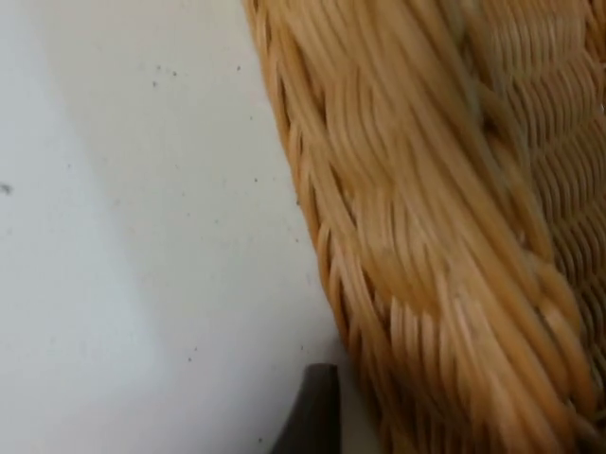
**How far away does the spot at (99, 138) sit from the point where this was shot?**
12.3 cm.

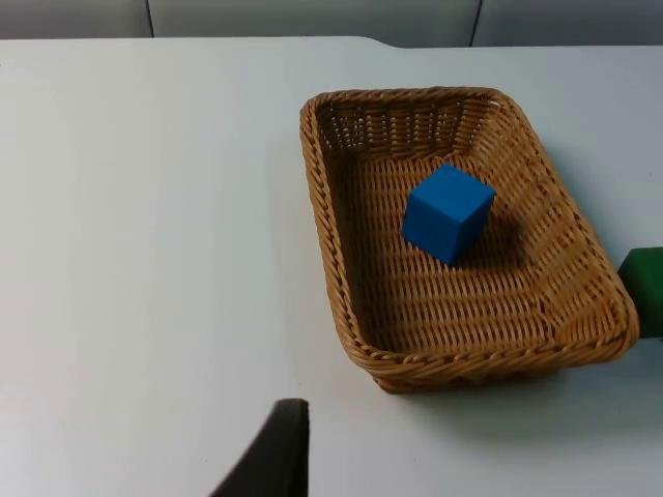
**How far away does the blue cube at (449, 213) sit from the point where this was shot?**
47.9 cm.

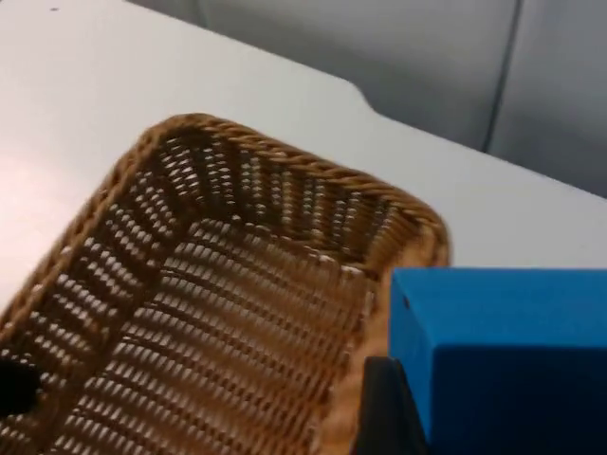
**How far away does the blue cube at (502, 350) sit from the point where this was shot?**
8.6 cm.

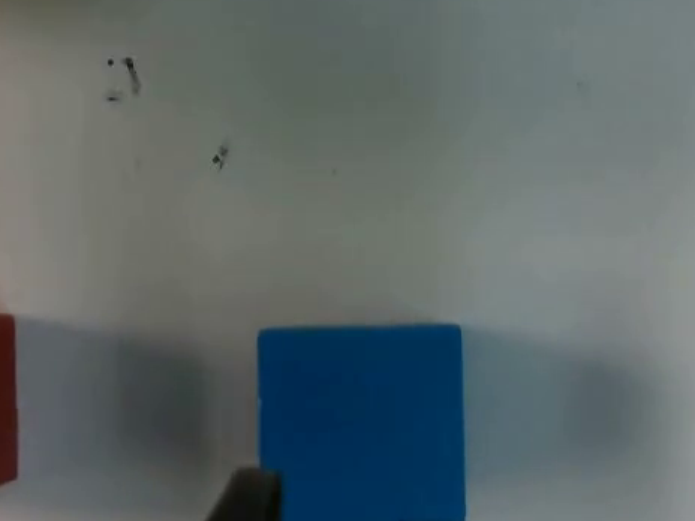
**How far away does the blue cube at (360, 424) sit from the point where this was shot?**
22.0 cm.

